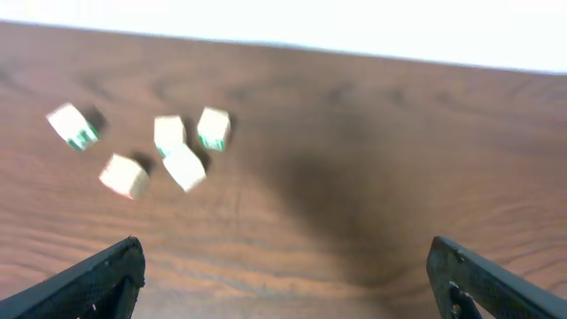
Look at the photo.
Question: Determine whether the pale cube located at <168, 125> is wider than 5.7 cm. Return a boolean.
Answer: false

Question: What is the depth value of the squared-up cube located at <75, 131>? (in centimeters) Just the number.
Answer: 32.6

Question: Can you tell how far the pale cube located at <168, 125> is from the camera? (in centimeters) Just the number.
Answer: 34.3

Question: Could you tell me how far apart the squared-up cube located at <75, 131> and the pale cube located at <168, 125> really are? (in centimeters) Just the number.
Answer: 10.2

